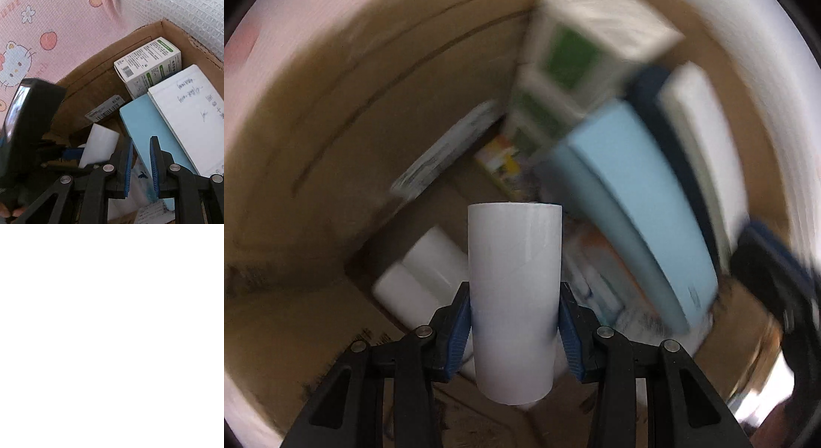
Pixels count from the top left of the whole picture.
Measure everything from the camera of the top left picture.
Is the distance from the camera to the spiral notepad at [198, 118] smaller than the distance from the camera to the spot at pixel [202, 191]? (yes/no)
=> no
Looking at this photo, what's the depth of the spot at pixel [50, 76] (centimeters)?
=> 47.5 centimeters from the camera.
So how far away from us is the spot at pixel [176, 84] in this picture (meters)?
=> 0.173 meters or so.
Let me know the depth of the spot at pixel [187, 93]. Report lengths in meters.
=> 0.165 meters or so.
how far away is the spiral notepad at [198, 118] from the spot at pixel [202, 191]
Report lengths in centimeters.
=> Around 11.7 centimeters.
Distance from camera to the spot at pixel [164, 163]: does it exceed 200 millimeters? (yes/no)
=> no
